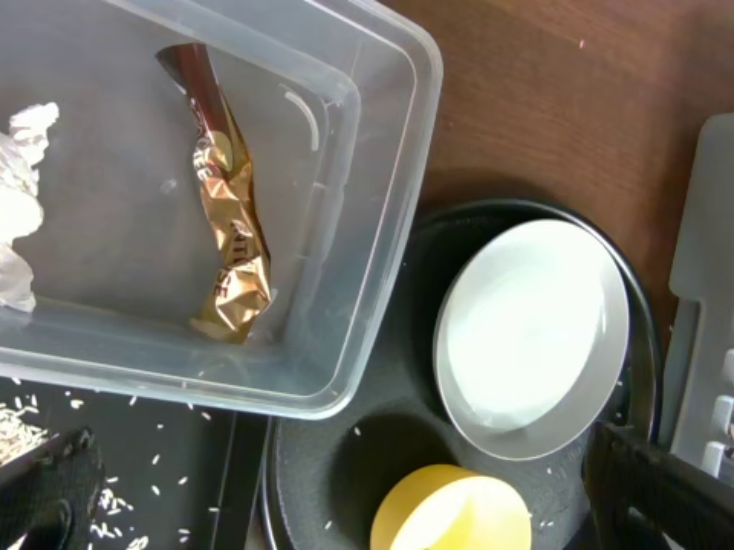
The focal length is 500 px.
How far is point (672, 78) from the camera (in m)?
0.442
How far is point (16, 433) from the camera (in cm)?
26.6
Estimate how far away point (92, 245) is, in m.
0.274
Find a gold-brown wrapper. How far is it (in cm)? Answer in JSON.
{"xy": [239, 300], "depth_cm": 27.7}
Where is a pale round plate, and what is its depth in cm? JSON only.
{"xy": [531, 336], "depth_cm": 39.8}
